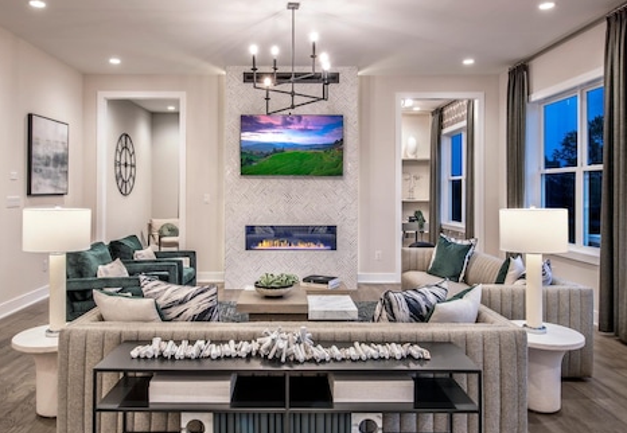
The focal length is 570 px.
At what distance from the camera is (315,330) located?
2407mm

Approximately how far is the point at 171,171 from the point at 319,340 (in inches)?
351

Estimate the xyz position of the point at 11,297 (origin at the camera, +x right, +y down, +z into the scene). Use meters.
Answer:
(-3.04, 0.82, 5.58)

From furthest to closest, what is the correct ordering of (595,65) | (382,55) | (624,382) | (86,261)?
1. (382,55)
2. (595,65)
3. (86,261)
4. (624,382)

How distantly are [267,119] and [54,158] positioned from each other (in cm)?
255

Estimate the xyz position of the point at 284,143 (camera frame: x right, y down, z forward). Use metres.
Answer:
(-0.37, -0.92, 7.18)

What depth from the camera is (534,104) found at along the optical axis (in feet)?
22.5

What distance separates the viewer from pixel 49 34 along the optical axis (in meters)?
5.64

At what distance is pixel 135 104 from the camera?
9.47 m

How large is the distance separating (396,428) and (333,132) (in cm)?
516

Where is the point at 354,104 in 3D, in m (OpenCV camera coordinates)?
(0.51, -1.41, 7.24)

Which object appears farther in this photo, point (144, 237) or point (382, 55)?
point (144, 237)

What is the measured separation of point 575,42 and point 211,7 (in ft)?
11.6

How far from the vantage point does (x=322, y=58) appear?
15.1 ft

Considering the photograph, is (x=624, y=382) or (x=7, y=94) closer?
(x=624, y=382)

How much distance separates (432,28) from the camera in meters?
5.53

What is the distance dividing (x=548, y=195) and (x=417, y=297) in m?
4.66

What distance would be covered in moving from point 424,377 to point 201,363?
1.00m

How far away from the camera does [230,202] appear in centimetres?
717

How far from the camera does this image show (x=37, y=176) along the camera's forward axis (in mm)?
6026

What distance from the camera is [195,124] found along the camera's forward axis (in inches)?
295

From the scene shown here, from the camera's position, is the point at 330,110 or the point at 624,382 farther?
the point at 330,110

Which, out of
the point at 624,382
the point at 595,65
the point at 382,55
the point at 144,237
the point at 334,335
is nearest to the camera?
the point at 334,335
